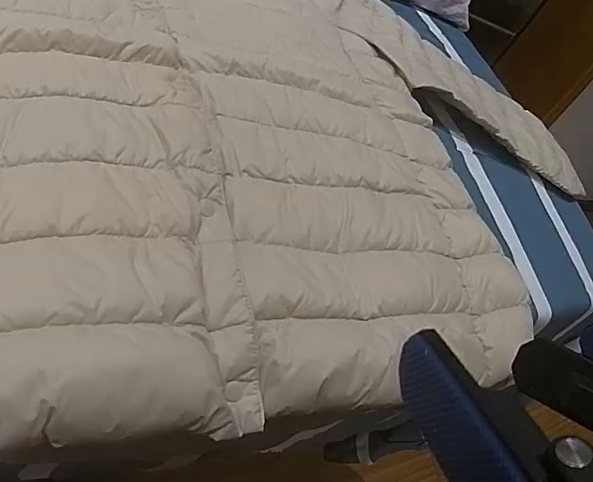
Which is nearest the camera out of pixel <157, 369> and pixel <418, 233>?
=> Pixel <157, 369>.
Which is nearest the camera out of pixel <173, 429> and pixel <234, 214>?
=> Pixel <173, 429>.
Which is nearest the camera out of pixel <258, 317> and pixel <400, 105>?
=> Pixel <258, 317>.
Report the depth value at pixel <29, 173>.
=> 24.8 cm.
